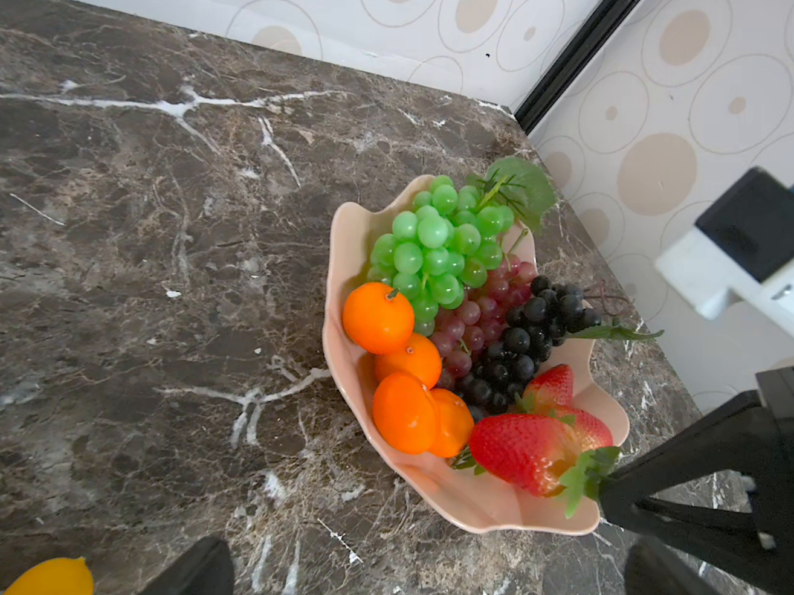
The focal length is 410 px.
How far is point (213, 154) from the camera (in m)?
0.303
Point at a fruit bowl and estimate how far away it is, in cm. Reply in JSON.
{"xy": [487, 505], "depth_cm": 24.0}
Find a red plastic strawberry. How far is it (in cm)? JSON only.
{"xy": [531, 450], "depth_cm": 20.2}
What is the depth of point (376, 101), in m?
0.453
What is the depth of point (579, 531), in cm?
23.5
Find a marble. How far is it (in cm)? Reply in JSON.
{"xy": [108, 171], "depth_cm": 25.4}
